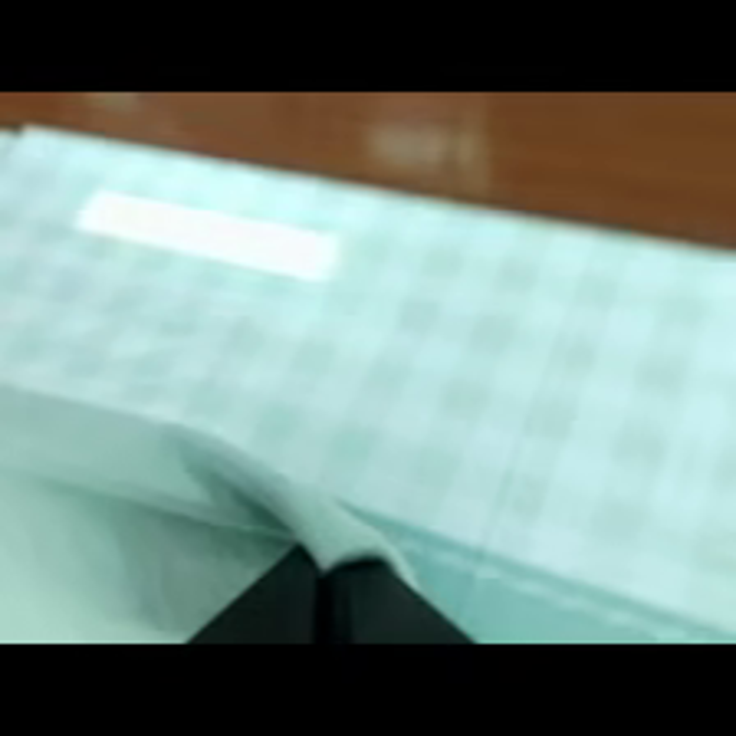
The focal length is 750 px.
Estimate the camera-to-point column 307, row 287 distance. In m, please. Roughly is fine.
0.80
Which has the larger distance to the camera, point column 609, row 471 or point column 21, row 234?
point column 21, row 234
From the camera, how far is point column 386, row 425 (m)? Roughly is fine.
0.70
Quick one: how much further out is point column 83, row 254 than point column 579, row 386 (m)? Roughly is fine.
0.20
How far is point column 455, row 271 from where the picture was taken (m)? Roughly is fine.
0.77
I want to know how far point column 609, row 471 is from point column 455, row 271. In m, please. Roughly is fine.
0.26
